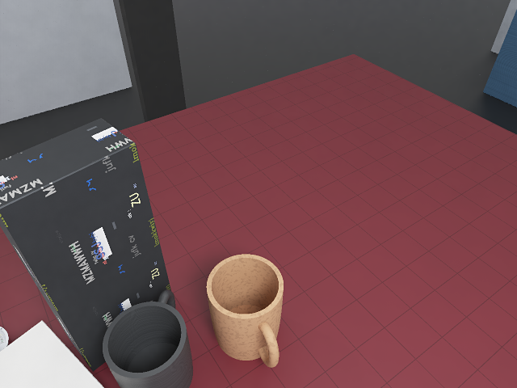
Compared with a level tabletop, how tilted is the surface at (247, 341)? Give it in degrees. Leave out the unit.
88
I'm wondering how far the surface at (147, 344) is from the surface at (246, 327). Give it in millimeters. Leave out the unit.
128
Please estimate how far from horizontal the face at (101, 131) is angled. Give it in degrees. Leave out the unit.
0
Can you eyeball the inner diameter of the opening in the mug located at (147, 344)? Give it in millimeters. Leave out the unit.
67
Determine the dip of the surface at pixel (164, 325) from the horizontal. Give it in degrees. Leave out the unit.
89
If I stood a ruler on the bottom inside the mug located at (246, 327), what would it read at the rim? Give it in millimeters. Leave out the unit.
86
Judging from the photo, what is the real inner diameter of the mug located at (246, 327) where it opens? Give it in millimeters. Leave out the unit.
68
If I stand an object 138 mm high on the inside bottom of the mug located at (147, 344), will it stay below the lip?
no
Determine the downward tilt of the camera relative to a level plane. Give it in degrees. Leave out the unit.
42
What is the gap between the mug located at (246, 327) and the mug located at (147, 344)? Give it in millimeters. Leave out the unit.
28
